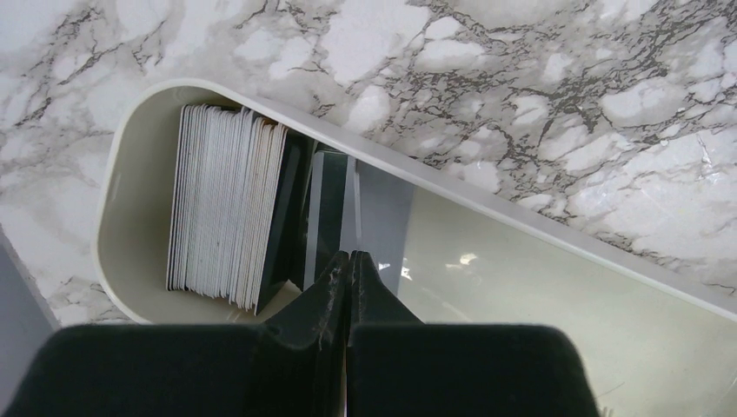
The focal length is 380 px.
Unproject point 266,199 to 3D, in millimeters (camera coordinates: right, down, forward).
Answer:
(-45, -6, 160)

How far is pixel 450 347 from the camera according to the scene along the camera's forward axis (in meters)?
0.033

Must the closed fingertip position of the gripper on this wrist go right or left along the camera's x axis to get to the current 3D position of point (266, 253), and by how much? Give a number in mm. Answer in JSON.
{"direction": "left", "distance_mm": 39}

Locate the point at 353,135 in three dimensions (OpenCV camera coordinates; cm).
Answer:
(-1.0, -4.0, 19.4)

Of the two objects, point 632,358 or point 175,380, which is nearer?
point 175,380

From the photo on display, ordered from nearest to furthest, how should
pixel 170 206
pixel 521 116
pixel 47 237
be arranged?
pixel 170 206 < pixel 521 116 < pixel 47 237

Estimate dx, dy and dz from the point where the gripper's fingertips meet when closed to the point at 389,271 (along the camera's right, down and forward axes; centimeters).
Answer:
(1.8, 1.5, 7.2)

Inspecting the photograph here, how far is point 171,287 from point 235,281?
31 millimetres

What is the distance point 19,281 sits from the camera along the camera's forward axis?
0.256 m

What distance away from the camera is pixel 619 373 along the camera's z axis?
8.69 inches

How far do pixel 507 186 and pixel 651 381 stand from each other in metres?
0.146

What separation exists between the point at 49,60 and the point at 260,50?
12.5cm

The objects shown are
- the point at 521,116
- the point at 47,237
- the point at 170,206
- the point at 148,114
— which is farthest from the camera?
the point at 47,237

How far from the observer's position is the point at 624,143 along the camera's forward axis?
7.71 inches

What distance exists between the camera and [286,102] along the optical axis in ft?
0.680

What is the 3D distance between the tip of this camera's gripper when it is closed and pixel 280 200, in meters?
0.046

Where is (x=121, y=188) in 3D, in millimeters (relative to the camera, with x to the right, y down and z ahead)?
(-100, -10, 149)

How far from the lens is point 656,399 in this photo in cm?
21.8

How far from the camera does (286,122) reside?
0.486 feet

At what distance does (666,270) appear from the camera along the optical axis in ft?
0.679

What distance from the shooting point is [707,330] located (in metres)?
0.212

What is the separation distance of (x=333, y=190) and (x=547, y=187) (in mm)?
116

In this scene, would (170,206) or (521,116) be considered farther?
(521,116)

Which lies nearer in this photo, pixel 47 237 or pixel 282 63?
pixel 282 63

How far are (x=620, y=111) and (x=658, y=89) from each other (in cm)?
2.0

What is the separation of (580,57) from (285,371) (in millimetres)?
210

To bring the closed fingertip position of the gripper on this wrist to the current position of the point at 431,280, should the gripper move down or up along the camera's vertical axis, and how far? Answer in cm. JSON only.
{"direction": "down", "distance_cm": 2.1}
